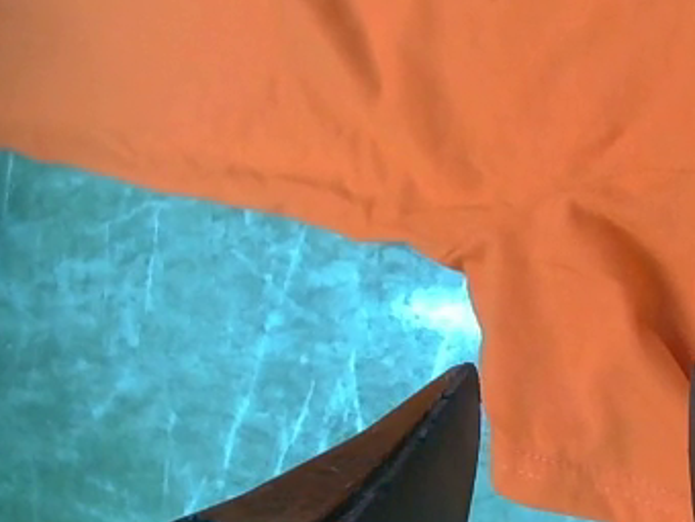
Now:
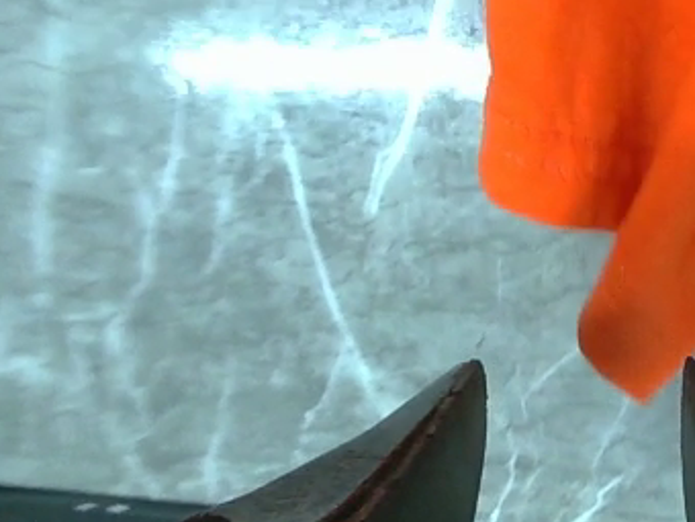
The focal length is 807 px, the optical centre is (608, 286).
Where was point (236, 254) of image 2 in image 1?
hidden
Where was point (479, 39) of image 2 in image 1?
hidden
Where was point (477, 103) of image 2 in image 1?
hidden
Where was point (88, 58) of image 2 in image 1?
[275, 356]
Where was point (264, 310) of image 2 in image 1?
hidden
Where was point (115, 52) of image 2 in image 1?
[287, 355]
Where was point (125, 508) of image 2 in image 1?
out of view
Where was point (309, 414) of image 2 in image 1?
out of view
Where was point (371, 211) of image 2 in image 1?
hidden
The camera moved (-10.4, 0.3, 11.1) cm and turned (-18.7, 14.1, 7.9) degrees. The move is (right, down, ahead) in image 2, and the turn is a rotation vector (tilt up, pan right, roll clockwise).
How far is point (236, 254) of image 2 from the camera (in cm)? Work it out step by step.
Same point in image 1: hidden, so can't triangulate
Estimated depth ≈ 20.4 cm
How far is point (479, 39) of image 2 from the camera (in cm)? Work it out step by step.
Same point in image 1: hidden, so can't triangulate
Estimated depth ≈ 16.9 cm
